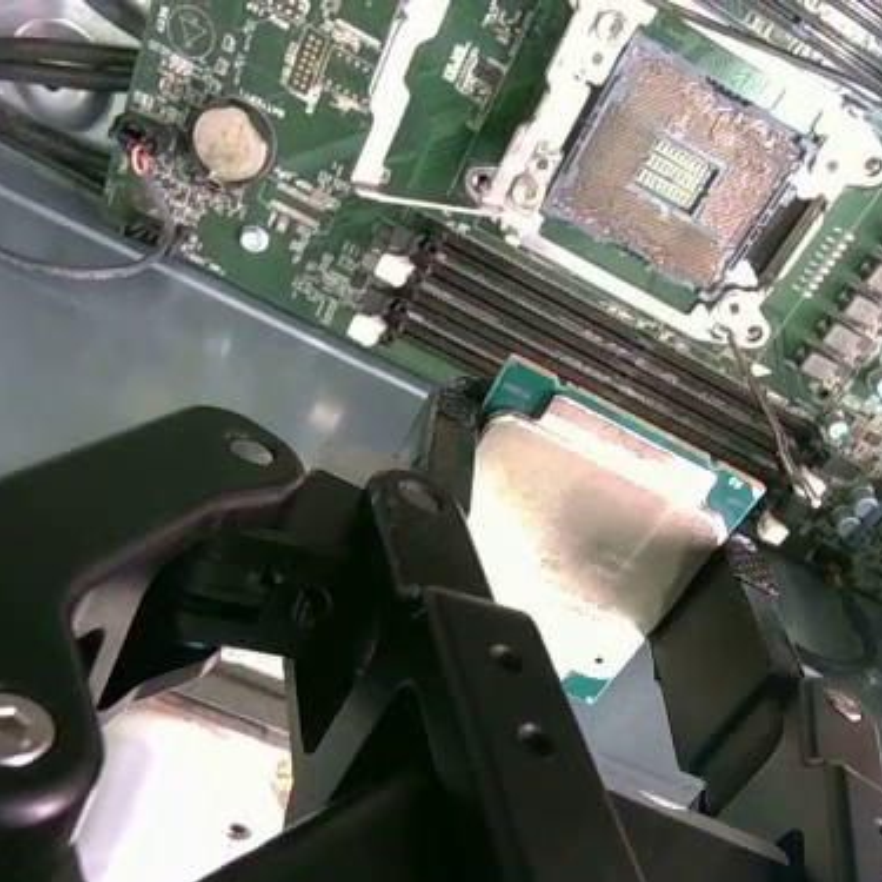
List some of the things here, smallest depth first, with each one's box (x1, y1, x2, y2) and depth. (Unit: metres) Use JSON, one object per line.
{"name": "black RAM slot", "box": [407, 275, 771, 449], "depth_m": 0.286}
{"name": "black RAM slot", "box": [393, 308, 783, 485], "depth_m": 0.286}
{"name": "black RAM slot", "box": [433, 238, 760, 409], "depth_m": 0.287}

